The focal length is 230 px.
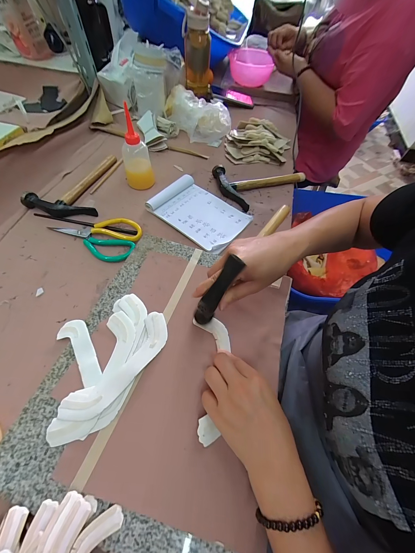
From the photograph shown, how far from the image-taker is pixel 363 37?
0.657 m

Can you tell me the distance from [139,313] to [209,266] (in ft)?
0.487

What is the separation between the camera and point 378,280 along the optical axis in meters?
0.231

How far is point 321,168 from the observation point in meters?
1.014

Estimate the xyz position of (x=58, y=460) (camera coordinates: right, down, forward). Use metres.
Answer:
(-0.170, 0.211, 0.260)

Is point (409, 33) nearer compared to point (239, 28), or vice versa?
point (409, 33)

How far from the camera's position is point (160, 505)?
9.64 inches

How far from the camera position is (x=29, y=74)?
27.34 inches

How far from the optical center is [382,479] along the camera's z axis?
0.544 ft

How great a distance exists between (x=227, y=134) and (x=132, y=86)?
319 mm

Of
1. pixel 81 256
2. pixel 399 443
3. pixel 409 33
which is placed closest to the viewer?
pixel 399 443

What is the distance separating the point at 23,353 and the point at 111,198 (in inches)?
14.17

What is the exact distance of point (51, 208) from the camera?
0.475 meters

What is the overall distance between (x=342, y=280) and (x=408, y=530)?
29.32 inches

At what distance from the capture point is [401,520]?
0.153m

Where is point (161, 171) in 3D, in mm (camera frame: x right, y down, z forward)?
(-123, -284, 611)

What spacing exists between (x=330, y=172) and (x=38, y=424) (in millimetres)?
1272

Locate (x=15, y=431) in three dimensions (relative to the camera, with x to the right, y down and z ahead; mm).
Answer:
(-230, 186, 271)

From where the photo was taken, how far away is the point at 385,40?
0.628m

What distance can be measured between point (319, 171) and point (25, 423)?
1235mm

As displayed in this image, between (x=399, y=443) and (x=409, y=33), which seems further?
(x=409, y=33)

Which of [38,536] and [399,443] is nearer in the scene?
[399,443]

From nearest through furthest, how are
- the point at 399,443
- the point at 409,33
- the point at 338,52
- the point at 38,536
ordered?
the point at 399,443, the point at 38,536, the point at 409,33, the point at 338,52
